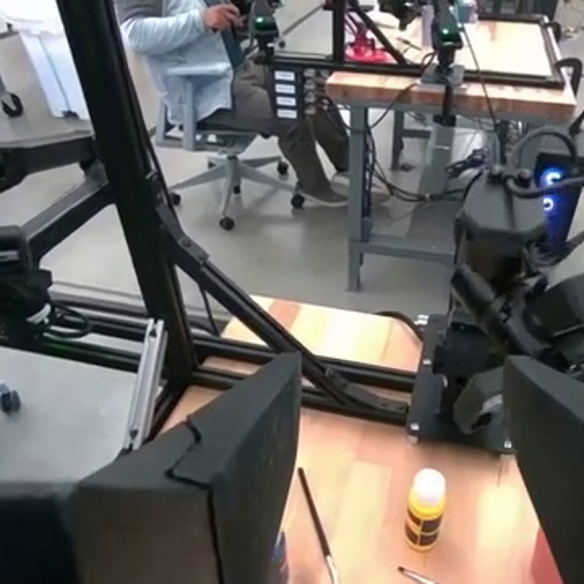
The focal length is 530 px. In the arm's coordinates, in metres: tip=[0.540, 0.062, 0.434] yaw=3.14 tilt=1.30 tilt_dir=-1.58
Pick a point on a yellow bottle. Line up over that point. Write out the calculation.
Yellow bottle: pixel (424, 511)
Going straight down, the gripper lands: below the image
Offset right in the image ≈ 0.049 m
Offset up in the image ≈ 0.187 m
Image right, in the arm's axes = (cos(yaw), sin(yaw)) = (cos(3.14), sin(3.14)) = (-1.000, 0.002)
Image up, in the arm's axes = (-sin(yaw), cos(yaw)) = (-0.002, -1.000)
Move = offset right × image right + offset up × image up = 0.049 × (-1.000, 0.002) + 0.187 × (-0.002, -1.000) = (-0.049, -0.187) m
New position = tip + move = (0.540, 0.062) + (-0.049, -0.187) = (0.491, -0.125) m
Length of the move = √((-0.049)² + (-0.187)²) = 0.193 m
Already lined up (within 0.02 m)? 0.193 ≥ 0.02, so no
